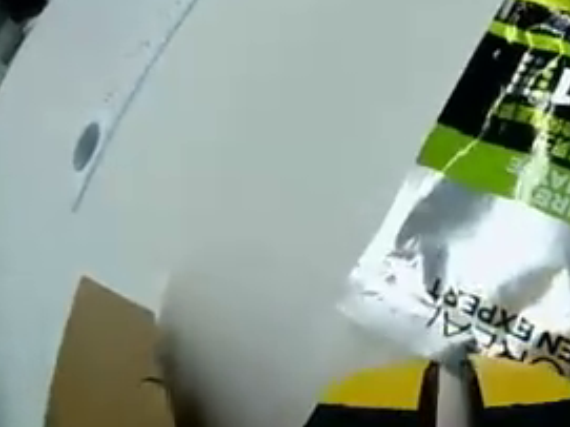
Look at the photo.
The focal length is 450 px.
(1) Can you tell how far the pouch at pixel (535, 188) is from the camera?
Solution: 13.1cm
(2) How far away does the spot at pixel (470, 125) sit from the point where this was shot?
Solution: 15.3cm
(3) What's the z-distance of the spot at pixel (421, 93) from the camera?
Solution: 17.3cm
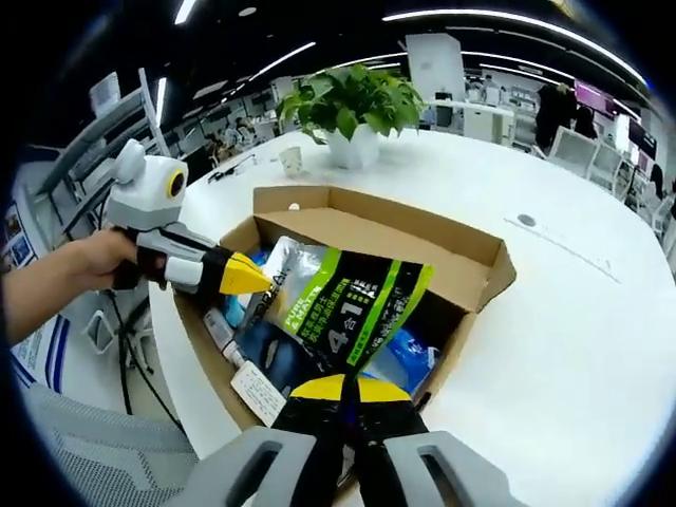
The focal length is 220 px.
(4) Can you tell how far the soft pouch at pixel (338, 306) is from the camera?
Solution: 14.6cm
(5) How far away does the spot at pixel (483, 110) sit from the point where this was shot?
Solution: 184.5cm
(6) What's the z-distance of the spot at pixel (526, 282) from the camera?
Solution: 23.1cm
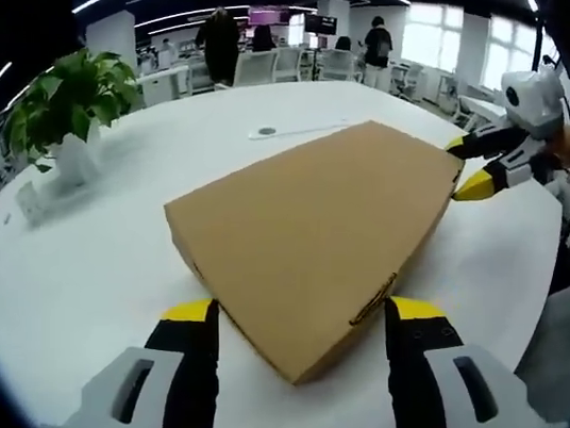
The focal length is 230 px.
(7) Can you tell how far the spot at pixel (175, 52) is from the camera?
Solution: 379.9cm
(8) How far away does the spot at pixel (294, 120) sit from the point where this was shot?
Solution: 53.2cm
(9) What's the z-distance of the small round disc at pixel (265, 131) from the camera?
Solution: 48.5cm
